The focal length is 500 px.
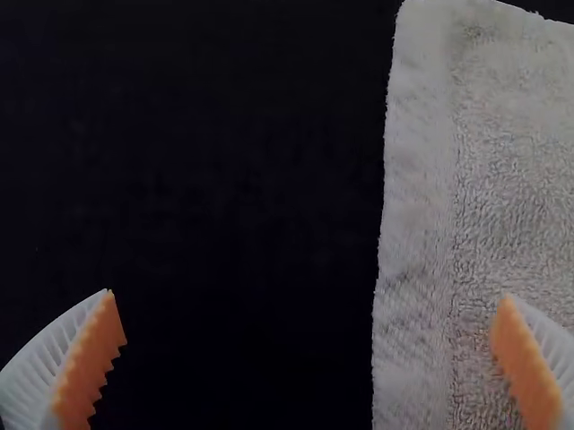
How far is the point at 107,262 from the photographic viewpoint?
0.423 feet

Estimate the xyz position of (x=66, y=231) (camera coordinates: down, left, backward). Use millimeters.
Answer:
(2, 73, -133)

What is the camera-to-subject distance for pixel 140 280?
0.416 feet

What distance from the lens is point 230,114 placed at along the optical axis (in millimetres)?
141

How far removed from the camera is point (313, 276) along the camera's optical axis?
0.408 feet

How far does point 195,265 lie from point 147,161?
37 millimetres

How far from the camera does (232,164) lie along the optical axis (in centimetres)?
13.6

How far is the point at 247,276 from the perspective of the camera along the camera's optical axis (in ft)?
0.411

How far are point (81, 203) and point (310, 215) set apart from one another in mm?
70

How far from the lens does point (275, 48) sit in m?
0.150

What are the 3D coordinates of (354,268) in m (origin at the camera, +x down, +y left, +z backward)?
(0.011, -0.011, -0.124)

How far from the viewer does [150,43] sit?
0.157 metres

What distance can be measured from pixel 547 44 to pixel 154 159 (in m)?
0.136

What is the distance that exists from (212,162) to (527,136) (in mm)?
92

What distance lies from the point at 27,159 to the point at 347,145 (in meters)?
0.108

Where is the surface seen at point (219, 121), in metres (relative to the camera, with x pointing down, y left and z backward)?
(-0.030, 0.026, -0.141)

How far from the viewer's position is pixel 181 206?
0.437 feet
